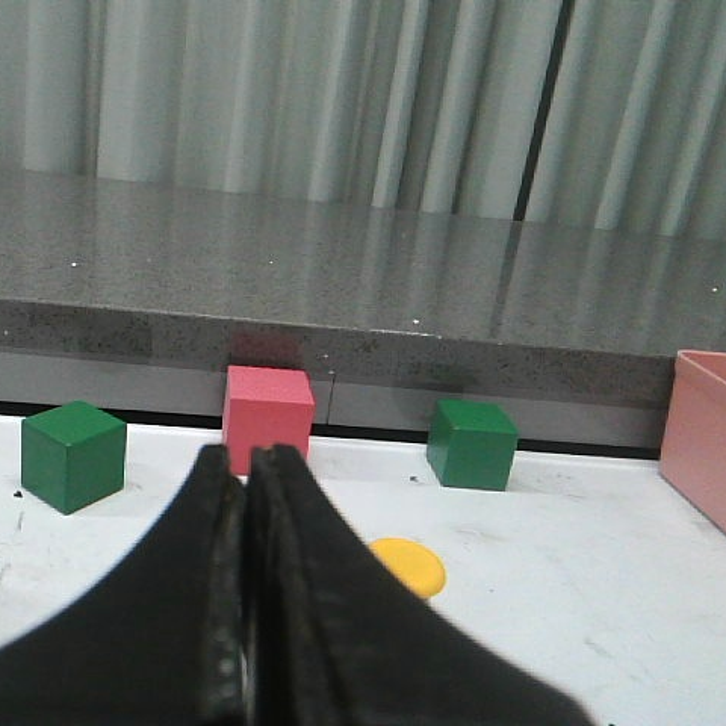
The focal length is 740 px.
Is the 10 cm opening of the gripper too small for the green cube at (71,445)? (yes/no)

No.

Keeping the pink bin at (701,442) where it is, which way must the green cube at (71,445) be moved to reach it, right or left?

Right.

